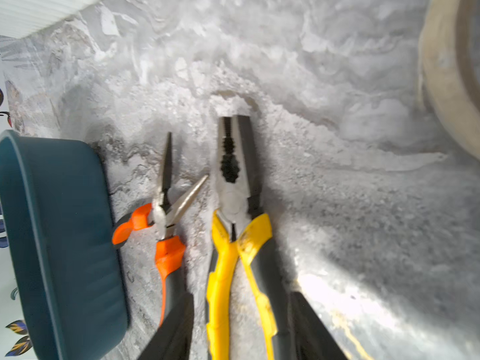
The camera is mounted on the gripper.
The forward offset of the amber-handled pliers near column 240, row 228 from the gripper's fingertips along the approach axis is 3.5 cm.
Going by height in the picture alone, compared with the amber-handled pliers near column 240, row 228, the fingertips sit lower.
